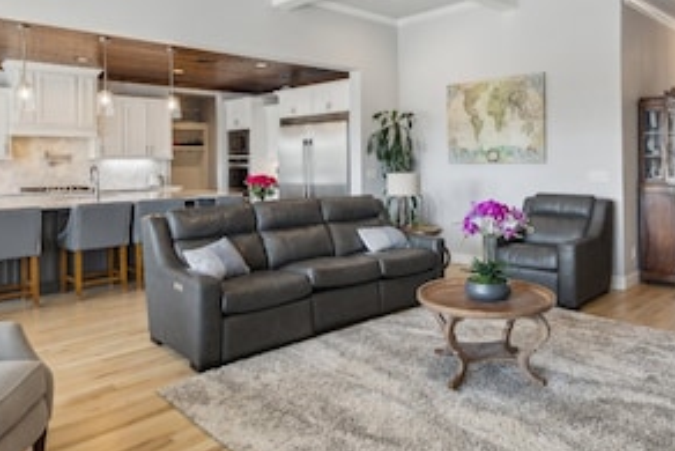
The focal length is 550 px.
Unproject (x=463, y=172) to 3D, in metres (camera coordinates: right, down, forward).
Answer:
(1.54, -0.67, 6.34)

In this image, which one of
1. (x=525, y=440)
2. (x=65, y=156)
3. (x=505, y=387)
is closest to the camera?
(x=525, y=440)

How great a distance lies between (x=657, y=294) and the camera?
15.8 ft

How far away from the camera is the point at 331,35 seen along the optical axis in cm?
620

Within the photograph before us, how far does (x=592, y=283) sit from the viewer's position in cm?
465

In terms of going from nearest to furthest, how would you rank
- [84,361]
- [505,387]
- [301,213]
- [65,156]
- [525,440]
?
[525,440]
[505,387]
[84,361]
[301,213]
[65,156]

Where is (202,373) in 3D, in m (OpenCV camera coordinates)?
(-0.77, 0.85, 3.51)

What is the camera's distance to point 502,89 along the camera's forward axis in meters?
5.76

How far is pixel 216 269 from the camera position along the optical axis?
146 inches

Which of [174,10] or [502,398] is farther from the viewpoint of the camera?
[174,10]

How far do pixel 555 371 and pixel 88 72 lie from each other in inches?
252

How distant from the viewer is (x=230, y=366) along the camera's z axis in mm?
3549

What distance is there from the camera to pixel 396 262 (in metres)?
4.41

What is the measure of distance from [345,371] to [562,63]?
3863 mm

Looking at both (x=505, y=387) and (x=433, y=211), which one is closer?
(x=505, y=387)

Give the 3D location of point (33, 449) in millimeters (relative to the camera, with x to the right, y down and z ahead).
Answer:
(-1298, 946, 2689)

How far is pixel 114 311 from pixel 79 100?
3.35 meters

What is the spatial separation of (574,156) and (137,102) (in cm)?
635

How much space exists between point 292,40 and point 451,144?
7.27 ft

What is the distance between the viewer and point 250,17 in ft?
18.1

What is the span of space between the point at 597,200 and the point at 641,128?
99cm

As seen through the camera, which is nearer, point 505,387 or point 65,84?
point 505,387

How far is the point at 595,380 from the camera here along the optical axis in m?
3.05
